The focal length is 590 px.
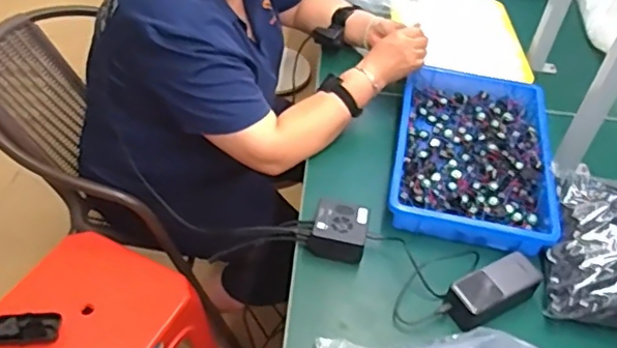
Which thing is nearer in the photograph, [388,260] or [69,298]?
[388,260]

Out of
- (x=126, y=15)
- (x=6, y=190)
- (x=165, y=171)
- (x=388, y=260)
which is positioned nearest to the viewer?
(x=388, y=260)

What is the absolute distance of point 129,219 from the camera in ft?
3.930

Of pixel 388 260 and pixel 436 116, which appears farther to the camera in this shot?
pixel 436 116

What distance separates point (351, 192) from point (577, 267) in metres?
0.419

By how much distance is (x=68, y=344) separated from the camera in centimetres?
100.5

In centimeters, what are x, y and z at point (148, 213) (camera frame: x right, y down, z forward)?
(-30.9, 7.7, 114.2)

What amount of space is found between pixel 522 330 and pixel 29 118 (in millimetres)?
992

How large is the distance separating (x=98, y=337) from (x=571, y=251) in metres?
0.773

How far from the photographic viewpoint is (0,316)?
3.266ft

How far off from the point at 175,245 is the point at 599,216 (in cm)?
78.0

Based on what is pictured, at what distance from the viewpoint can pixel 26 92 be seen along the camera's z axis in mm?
1232

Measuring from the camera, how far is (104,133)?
3.467ft

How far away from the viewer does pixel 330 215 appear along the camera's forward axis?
83.6 centimetres

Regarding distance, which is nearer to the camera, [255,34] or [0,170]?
[255,34]

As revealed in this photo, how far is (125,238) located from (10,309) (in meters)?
0.274

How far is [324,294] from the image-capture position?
0.816 m

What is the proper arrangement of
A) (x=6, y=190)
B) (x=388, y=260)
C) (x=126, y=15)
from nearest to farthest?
(x=388, y=260), (x=126, y=15), (x=6, y=190)

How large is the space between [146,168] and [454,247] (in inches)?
21.40

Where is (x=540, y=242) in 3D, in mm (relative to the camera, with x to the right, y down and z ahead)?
(333, 99, 846)

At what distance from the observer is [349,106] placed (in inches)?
39.34

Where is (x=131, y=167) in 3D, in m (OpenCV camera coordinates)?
(-0.312, -0.012, 1.043)

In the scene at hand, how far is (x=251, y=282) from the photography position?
3.849 ft
